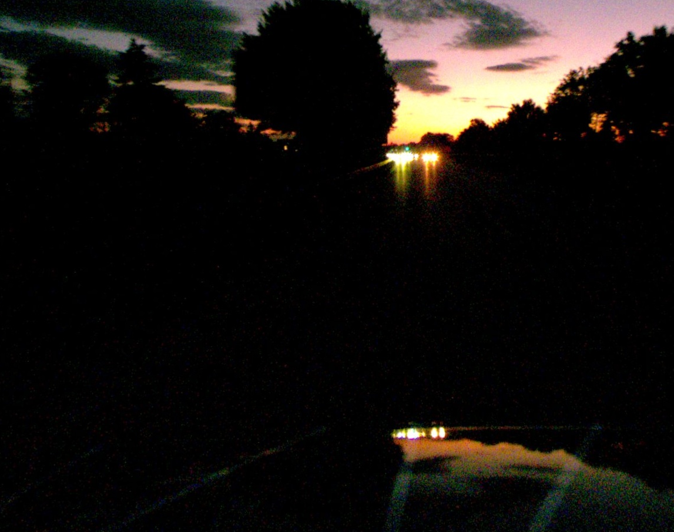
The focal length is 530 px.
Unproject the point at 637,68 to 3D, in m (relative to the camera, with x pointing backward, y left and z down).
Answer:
(-41.87, -27.02, -17.25)

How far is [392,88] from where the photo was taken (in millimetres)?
50174

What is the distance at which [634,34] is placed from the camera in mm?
43194

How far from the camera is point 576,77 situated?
186 ft

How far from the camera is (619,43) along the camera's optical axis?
44491 millimetres

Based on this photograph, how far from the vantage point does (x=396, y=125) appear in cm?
6442

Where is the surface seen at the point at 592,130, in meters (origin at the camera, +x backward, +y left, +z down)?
(-54.97, -29.05, -14.91)

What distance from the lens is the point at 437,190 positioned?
20.9 m

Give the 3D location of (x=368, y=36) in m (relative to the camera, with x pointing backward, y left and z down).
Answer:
(-33.85, -2.28, -15.37)

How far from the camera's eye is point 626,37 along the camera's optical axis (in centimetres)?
4424

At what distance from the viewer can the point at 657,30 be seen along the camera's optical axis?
41391 mm

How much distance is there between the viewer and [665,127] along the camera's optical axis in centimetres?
4136
